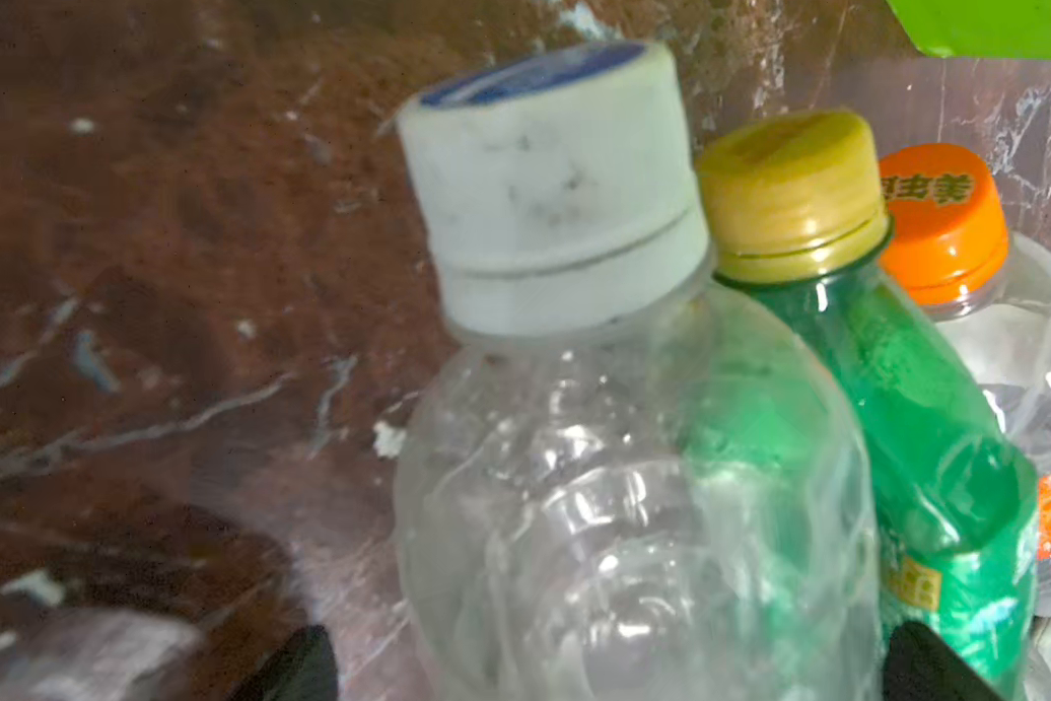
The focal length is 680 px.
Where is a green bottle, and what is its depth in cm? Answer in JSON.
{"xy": [791, 196], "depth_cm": 10.6}
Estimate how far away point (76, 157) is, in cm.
7.3
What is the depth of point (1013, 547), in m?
0.11
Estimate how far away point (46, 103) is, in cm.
7.1
